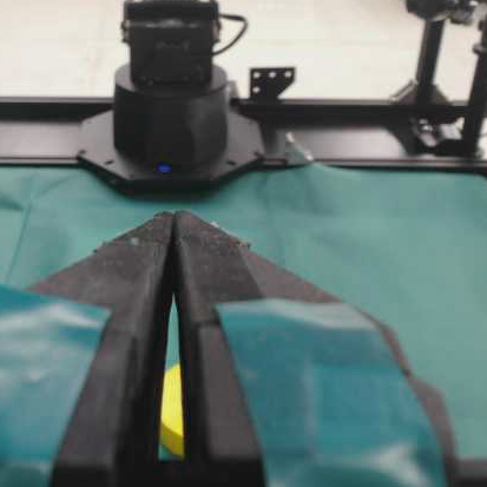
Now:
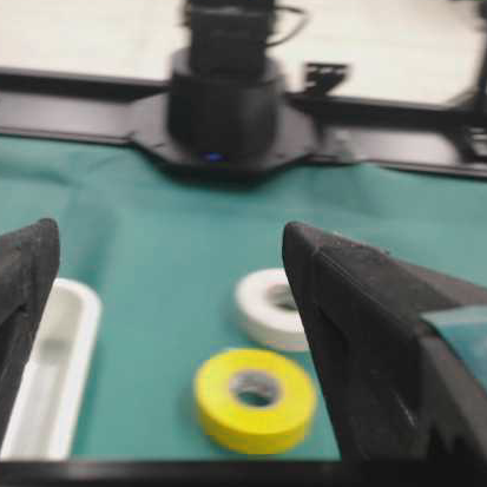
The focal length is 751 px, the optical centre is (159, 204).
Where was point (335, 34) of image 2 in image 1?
[289, 38]
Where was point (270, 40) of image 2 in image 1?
[215, 49]
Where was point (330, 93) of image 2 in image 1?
[280, 97]
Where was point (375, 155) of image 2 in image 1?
[325, 154]
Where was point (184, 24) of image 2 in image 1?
[124, 40]
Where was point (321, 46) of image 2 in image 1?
[275, 51]
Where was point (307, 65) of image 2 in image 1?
[251, 71]
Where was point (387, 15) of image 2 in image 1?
[338, 15]
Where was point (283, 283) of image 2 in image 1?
hidden
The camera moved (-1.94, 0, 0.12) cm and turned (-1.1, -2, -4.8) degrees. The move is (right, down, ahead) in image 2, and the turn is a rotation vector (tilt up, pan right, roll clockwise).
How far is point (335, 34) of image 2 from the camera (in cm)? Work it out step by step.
Match in image 1: (289, 38)
Lens distortion: small
With the camera's turn undone = (289, 38) rotated by (1.1, 2, 4.8) degrees = (331, 34)
Parallax in x = 331 − 335 = -4 px, too small to triangulate
Depth by eye ≈ 351.2 cm
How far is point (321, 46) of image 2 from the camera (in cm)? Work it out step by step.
Match in image 1: (275, 51)
Lens distortion: small
With the camera's turn undone = (275, 51) rotated by (1.1, 2, 4.8) degrees = (316, 46)
Parallax in x = 316 − 321 = -5 px, too small to triangulate
Depth by eye ≈ 337.0 cm
